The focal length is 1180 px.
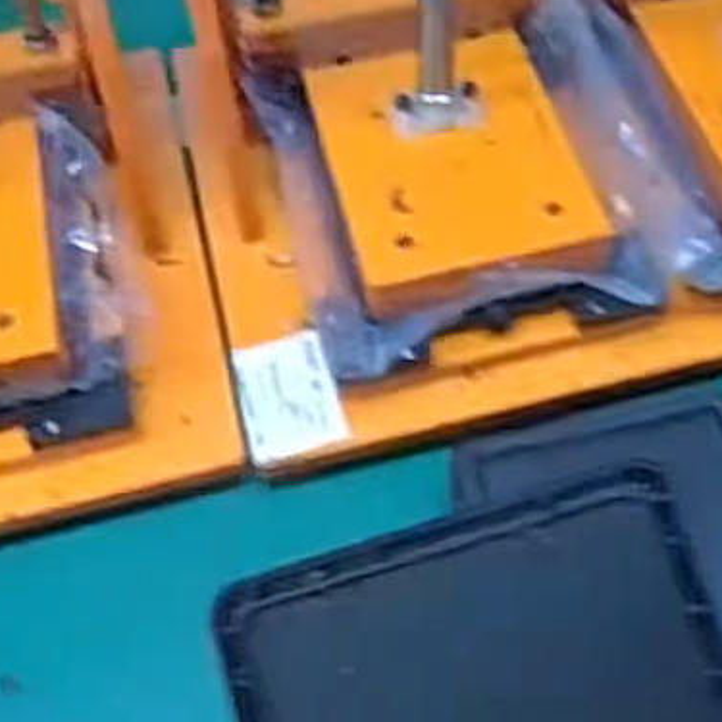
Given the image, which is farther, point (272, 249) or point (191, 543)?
point (272, 249)

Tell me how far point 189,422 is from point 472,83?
0.190 metres

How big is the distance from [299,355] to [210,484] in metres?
0.066

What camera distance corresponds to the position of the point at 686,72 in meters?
0.519

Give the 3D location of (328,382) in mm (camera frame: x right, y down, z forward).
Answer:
(-13, 8, 493)

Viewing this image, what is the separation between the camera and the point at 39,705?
470mm

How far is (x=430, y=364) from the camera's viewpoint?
484 mm

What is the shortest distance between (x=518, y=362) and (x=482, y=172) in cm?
8.2

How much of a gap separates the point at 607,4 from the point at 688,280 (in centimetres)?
14.8

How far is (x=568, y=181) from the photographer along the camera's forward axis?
1.610ft

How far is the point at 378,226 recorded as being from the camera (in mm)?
486

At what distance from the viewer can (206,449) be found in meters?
0.482

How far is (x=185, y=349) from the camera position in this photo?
50.7cm

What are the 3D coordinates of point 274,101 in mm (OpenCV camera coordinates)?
(-41, -126, 566)

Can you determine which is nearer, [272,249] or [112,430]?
[112,430]

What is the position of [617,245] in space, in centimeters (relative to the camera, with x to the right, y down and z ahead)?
(10.6, -4.8, 48.4)

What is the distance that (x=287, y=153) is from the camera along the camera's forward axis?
1.709 ft

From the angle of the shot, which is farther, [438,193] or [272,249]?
[272,249]

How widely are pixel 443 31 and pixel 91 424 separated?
214 mm

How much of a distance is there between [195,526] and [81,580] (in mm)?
48

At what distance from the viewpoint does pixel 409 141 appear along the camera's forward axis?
507mm
